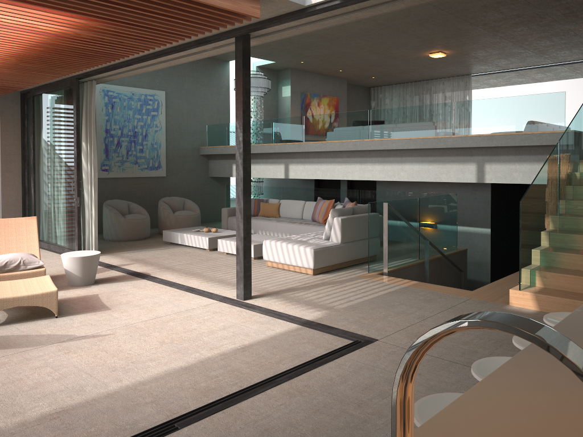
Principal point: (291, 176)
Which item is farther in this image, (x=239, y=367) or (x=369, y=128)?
(x=369, y=128)

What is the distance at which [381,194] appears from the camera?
33.0 ft

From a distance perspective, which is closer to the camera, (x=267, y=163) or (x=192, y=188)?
(x=267, y=163)

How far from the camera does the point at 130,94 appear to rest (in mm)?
11449

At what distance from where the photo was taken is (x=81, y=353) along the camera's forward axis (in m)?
4.07

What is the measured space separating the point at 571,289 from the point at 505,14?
6.03 meters

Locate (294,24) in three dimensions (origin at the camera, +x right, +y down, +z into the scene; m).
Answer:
(0.03, -1.57, 5.18)

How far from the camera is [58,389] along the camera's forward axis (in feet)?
11.2

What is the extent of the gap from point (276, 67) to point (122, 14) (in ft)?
34.1

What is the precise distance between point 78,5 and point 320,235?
16.3 ft

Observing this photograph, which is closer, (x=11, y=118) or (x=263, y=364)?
(x=263, y=364)

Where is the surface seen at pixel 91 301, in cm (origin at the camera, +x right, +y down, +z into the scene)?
(-223, 140, 561)

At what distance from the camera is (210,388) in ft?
11.2

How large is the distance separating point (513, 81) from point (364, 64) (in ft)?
20.2

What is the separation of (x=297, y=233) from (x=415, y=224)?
7.69 ft

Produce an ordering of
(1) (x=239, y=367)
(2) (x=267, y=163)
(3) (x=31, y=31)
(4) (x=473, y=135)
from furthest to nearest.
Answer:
(2) (x=267, y=163)
(4) (x=473, y=135)
(3) (x=31, y=31)
(1) (x=239, y=367)

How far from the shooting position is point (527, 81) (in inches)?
671

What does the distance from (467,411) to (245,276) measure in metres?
4.47

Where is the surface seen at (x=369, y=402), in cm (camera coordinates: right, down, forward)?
(49, 143, 317)

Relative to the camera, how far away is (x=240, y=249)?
557 cm

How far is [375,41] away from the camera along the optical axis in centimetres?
1140

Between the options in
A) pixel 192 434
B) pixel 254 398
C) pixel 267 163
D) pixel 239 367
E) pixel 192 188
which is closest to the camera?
pixel 192 434

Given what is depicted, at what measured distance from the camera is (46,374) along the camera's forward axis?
3.66 metres
